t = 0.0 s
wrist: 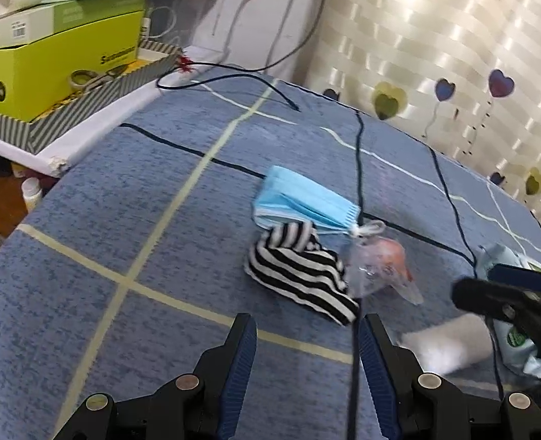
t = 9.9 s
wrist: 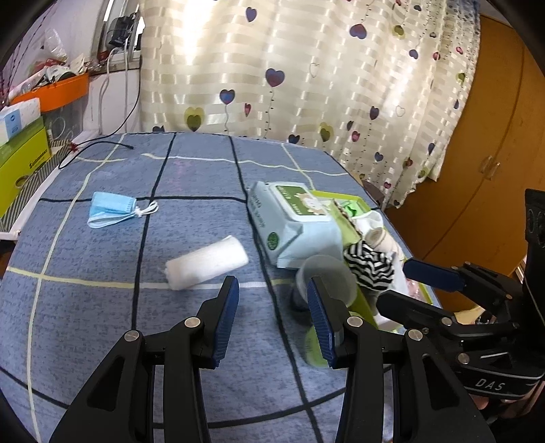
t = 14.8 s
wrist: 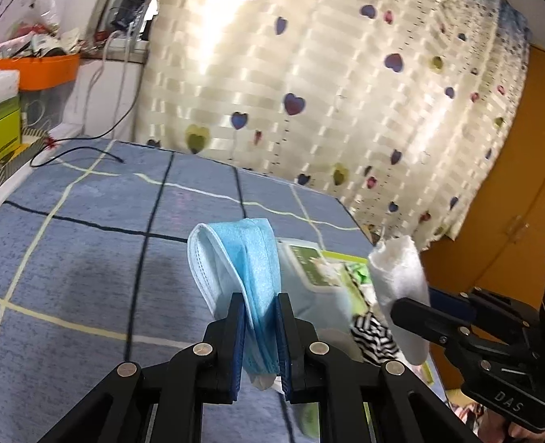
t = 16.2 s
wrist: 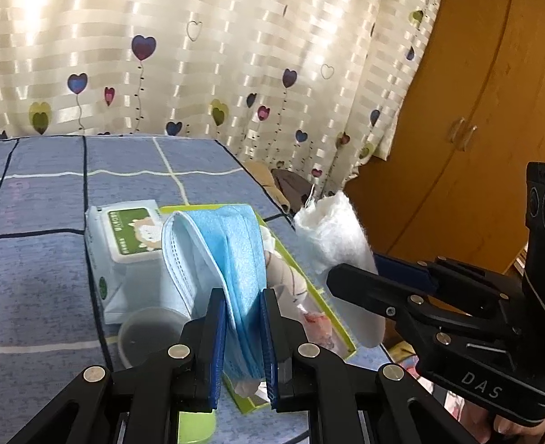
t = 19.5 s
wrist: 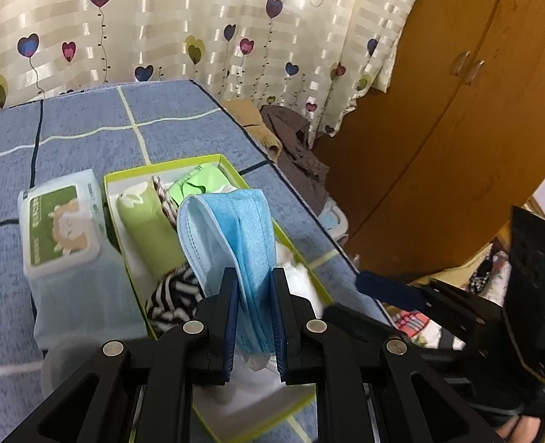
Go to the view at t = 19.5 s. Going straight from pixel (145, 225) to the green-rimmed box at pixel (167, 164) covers 9.1 cm.
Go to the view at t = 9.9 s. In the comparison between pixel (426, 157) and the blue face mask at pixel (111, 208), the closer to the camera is the blue face mask at pixel (111, 208).
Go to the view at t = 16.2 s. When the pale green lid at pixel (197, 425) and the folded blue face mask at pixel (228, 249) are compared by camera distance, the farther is the pale green lid.
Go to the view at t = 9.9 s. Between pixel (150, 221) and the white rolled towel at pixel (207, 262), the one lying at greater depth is pixel (150, 221).
